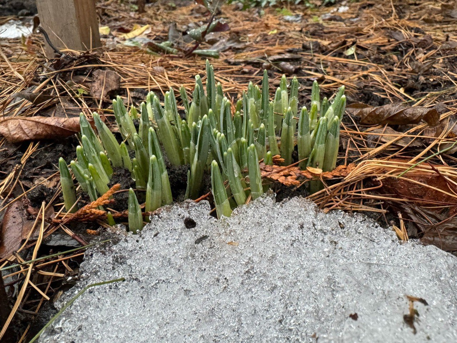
Determine the length of the brown dried frond @ <301, 175>. (in inches) Digits only.
2.8
Find the depth of the yellow dried leaf @ <135, 32>. (in inches) Digits only.
32.7
Which thing is bigger actually, the pointed green leaf tip @ <219, 192> or the dry fallen leaf @ <393, 114>?
dry fallen leaf
Please estimate the real-world length of the cluster of green shoots @ <205, 143>, taking its longest visible dimension. (in inches) Digits only.
8.5
